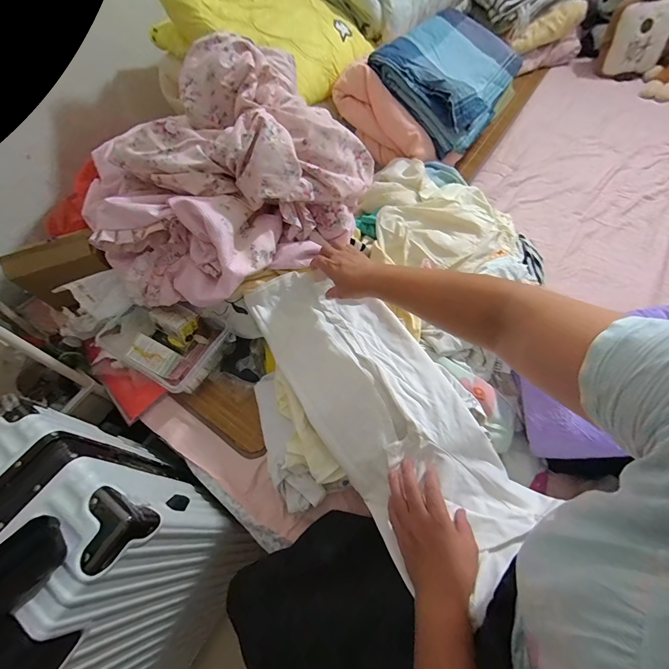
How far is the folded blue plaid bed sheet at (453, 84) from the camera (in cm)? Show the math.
Endpoints: (385, 44), (465, 151)
Physical span ≈ 32.5 cm
Span in the image = √((465 − 385)² + (151 − 44)²) = 134 px
Focal length ≈ 320 px
Distance from the camera = focal length × physical span / span in the image = 320 × 32.5 / 134 = 77.6 cm
